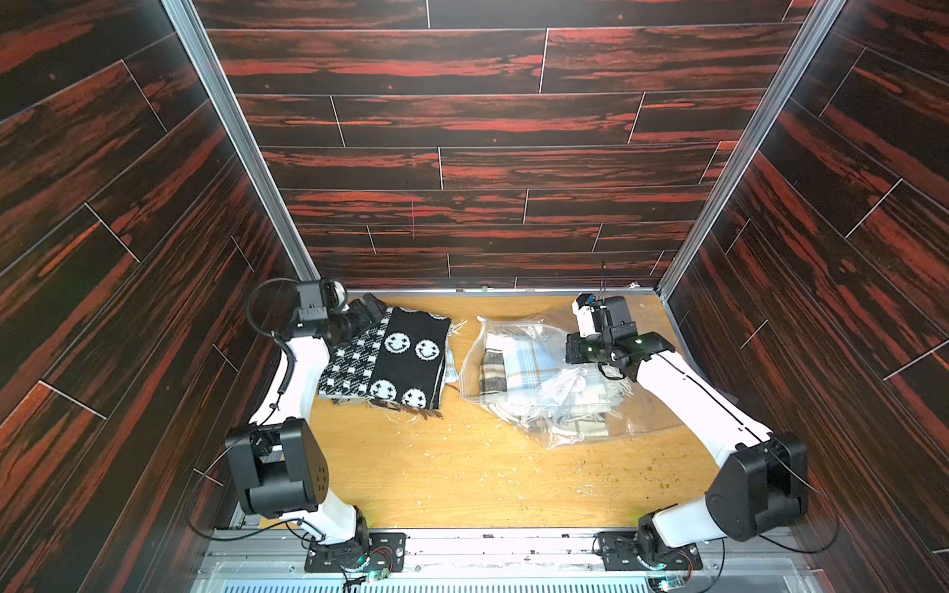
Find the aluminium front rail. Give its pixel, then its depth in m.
(765, 557), 0.748 m
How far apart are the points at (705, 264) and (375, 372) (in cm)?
96.8
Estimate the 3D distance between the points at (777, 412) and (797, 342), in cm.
16.8
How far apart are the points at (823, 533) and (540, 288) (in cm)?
89.9
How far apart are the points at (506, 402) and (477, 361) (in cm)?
15.9
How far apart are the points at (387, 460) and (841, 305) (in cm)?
97.1
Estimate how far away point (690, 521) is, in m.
0.562
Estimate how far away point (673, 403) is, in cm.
53.3
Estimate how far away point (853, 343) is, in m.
0.637
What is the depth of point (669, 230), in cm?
106.9
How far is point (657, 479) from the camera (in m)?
0.852
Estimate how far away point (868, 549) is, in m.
0.626
